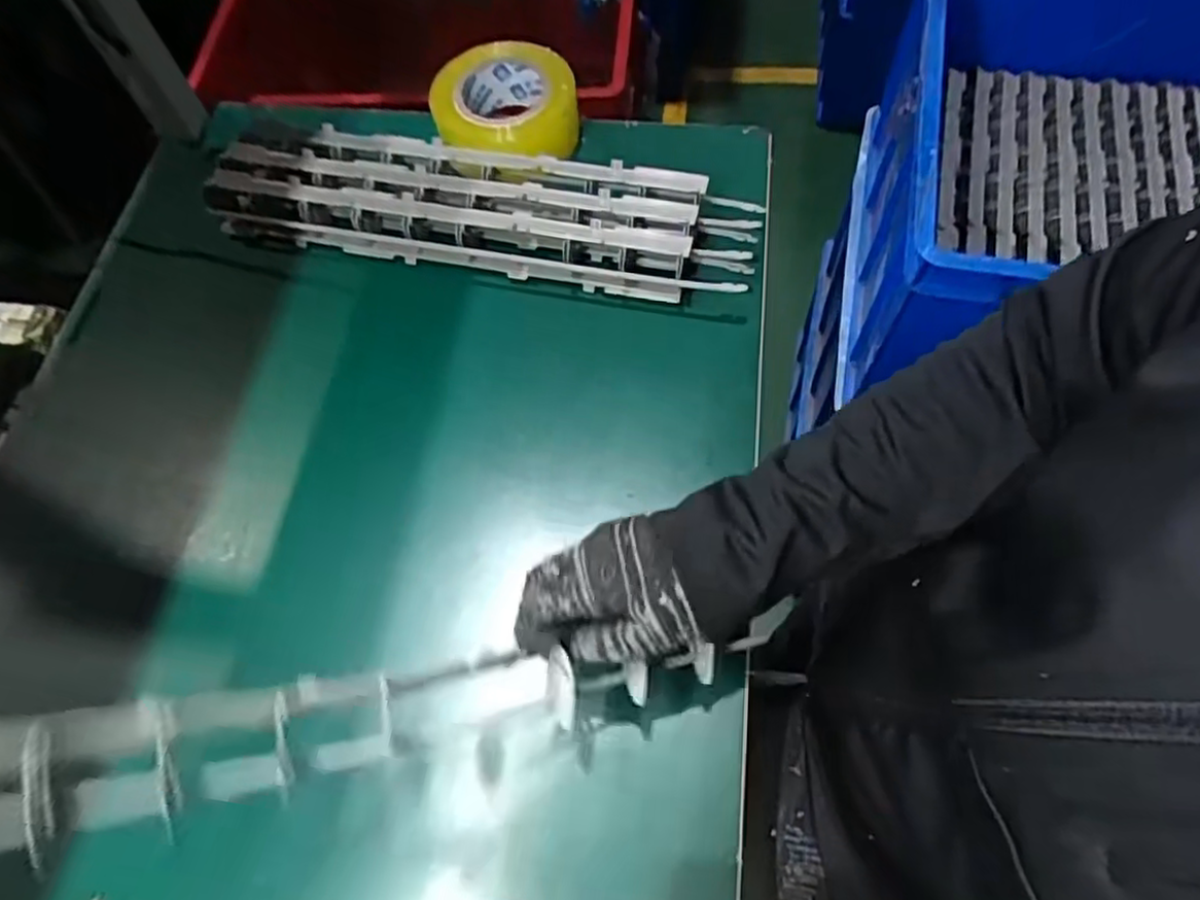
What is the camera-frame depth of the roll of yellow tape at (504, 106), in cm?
67.1
